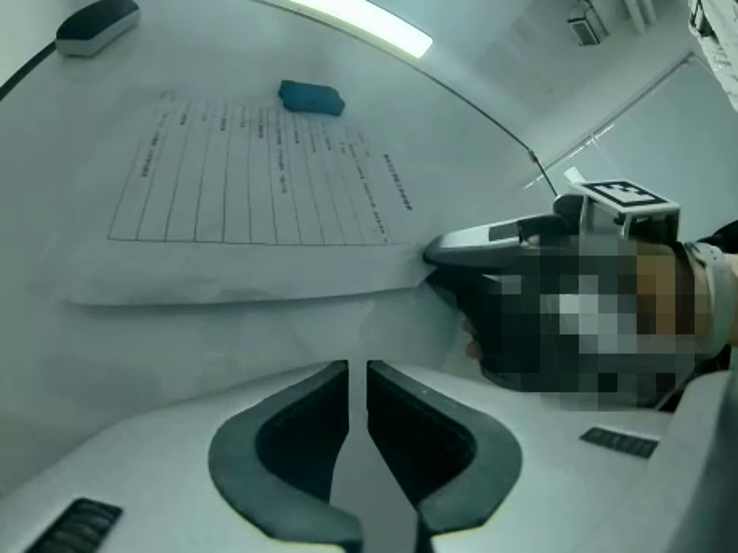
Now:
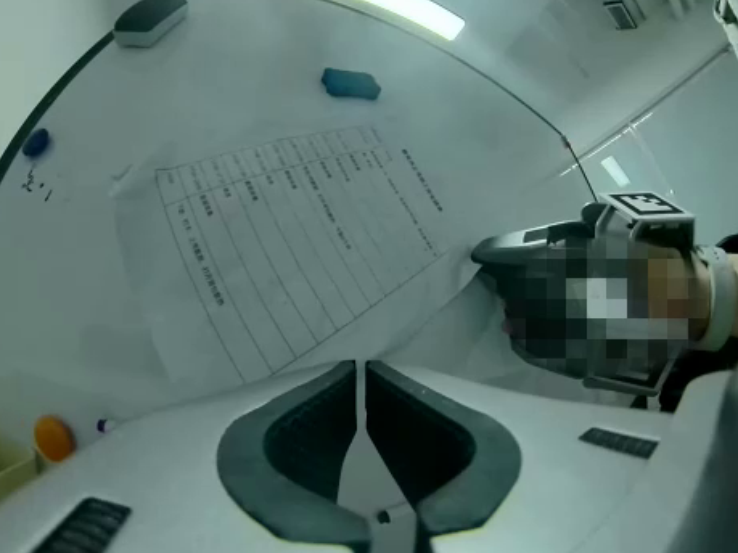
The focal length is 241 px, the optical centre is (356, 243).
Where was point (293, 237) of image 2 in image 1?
[237, 277]
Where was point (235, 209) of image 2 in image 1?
[169, 246]
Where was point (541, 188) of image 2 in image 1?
[512, 203]
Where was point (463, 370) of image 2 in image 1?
hidden
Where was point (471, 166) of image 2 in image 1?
[442, 184]
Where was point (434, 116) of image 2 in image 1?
[402, 132]
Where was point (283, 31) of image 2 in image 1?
[242, 41]
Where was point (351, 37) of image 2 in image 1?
[314, 50]
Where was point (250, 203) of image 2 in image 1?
[186, 238]
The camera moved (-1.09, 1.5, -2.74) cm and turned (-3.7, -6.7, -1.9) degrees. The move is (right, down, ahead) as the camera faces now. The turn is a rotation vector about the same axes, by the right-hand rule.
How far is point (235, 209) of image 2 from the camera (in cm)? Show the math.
Match in image 1: (169, 246)
Lens distortion: too large to triangulate
Depth by eye ~ 17.1 cm
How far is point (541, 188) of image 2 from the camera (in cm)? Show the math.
Match in image 1: (512, 203)
Lens distortion: too large to triangulate
Depth by eye ~ 40.1 cm
